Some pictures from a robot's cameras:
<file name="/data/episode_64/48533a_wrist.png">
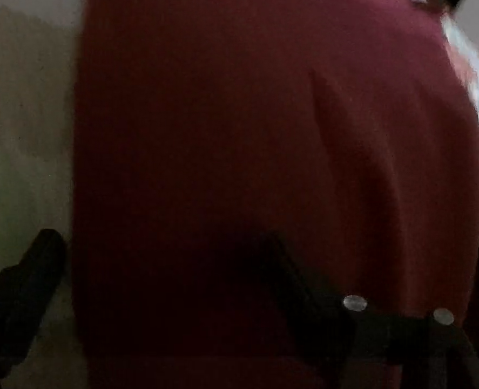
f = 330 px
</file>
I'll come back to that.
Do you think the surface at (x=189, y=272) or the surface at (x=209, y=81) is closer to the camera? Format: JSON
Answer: {"result": "surface at (x=189, y=272)"}
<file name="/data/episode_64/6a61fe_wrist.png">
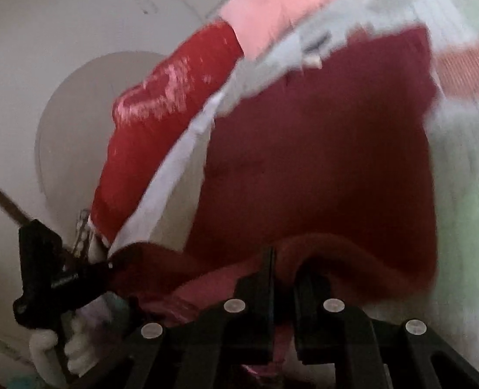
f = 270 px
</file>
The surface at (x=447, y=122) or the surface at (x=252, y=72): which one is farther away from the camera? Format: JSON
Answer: {"result": "surface at (x=252, y=72)"}
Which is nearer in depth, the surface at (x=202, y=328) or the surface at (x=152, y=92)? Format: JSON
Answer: {"result": "surface at (x=202, y=328)"}
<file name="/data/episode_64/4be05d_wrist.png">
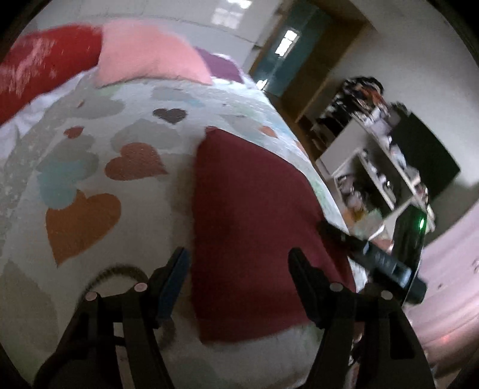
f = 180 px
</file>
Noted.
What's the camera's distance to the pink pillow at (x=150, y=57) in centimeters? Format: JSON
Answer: {"result_cm": 36.6}
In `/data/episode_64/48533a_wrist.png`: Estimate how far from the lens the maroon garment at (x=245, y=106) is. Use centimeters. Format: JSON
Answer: {"result_cm": 15.2}
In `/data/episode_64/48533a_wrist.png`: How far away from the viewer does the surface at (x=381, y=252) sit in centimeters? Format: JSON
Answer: {"result_cm": 14.4}
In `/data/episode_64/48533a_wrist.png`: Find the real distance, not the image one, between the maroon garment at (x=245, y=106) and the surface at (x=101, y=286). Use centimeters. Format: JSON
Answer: {"result_cm": 10.1}
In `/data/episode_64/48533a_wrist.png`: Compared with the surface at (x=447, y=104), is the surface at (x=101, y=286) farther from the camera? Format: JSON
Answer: {"result": false}
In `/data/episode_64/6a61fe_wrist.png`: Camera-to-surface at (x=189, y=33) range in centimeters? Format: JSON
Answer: {"result_cm": 214.9}
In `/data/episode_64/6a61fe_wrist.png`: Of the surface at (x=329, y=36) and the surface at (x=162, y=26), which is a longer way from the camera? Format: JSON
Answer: {"result": "surface at (x=162, y=26)"}
